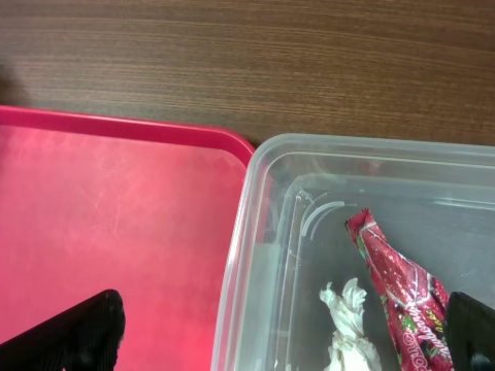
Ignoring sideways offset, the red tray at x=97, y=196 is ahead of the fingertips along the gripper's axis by 17.3 cm.
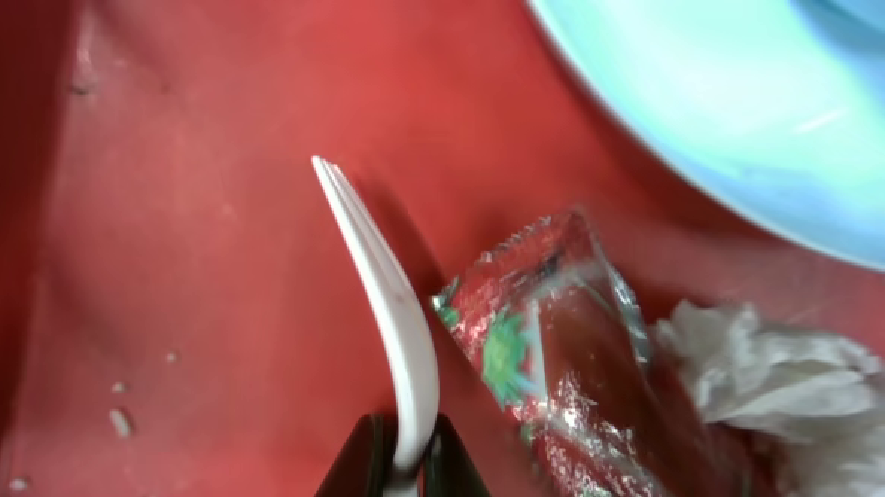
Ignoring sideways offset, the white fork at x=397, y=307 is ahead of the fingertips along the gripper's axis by 1.0 cm.
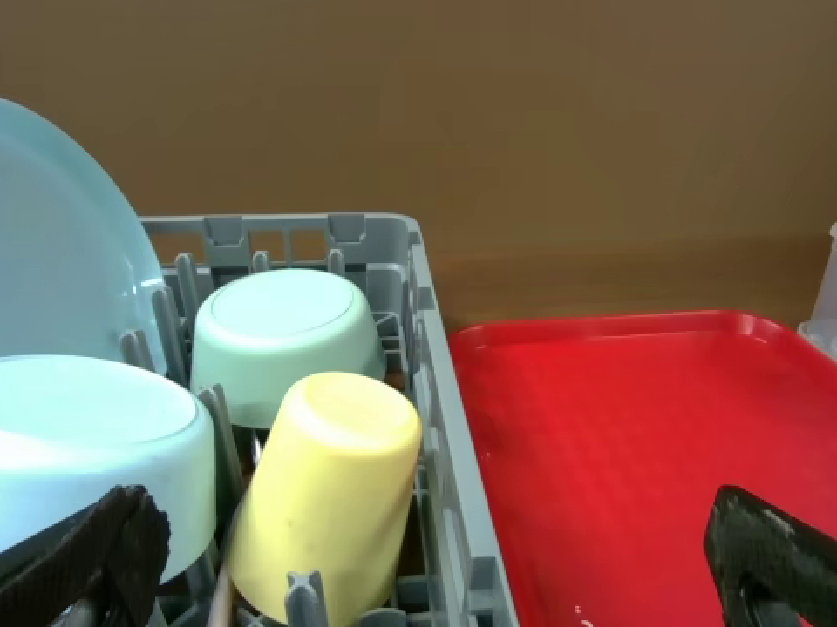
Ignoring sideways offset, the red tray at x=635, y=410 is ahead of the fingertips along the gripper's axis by 25.3 cm.
